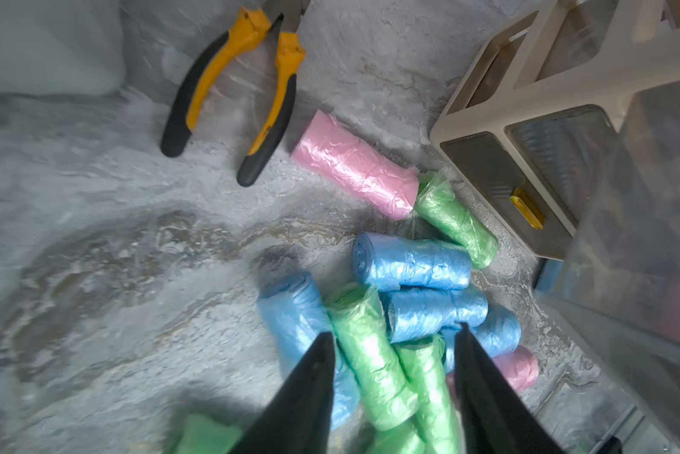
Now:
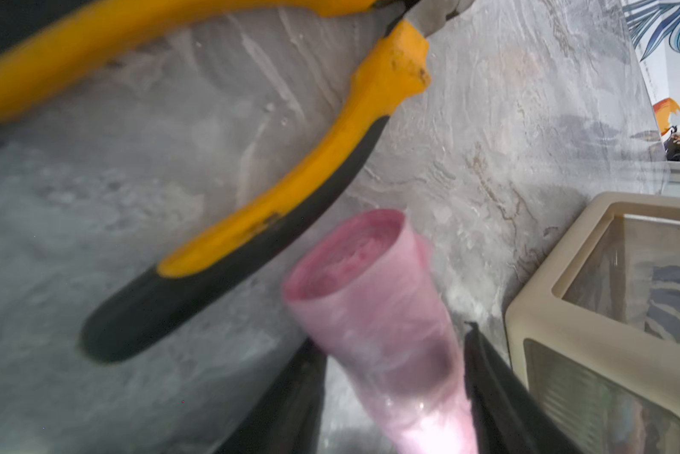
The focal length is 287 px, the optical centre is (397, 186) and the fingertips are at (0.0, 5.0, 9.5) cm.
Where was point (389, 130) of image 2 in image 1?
[305, 78]
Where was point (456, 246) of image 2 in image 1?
[375, 116]
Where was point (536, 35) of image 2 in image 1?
out of view
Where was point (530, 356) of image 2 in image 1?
[450, 153]
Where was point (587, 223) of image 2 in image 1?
[476, 61]
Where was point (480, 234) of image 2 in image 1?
[390, 104]
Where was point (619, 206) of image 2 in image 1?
[501, 36]
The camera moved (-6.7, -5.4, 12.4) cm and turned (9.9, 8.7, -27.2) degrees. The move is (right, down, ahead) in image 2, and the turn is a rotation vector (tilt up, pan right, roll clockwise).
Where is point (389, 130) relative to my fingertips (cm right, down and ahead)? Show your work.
Match in image 1: (305, 78)
Lens distortion: small, but non-square pixels can throw off triangulation
Depth by eye: about 10.7 cm
Right of the camera: about -0.3 cm
Down from the camera: about -1.9 cm
From the fingertips = (right, down, depth) - fingertips = (-0.3, -1.9, 10.7) - (0.0, 5.0, 9.5) = (-0.3, -6.9, 1.2) cm
Between the fingers? no
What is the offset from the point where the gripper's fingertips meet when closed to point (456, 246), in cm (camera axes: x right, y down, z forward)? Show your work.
Match in image 1: (375, 116)
Lens distortion: small
With the camera's turn undone = (375, 116) rotated by (-9.9, -8.7, 27.2) degrees = (356, 152)
Parallax in x = 356 - 456 = -100 px
Pixels from centre = 356 - 397 = -41 px
Depth = (focal length * move right - pixels from centre * move ahead) / parallax = (287 * (-6.7) - (-41) * 12.4) / (-100) = (-1922.9 - (-508.4)) / (-100) = -1414.5 / (-100) = 14.1 cm
Right of the camera = (x - centre x) * depth / focal length = (456 - 397) * 14.1 / 287 = 2.9 cm
Down from the camera = (y - centre y) * depth / focal length = (246 - 186) * 14.1 / 287 = 2.9 cm
From the fingertips = (right, down, depth) - fingertips = (2.9, 2.9, 14.1) - (0.0, 5.0, 9.5) = (2.9, -2.1, 4.6) cm
Between the fingers? no
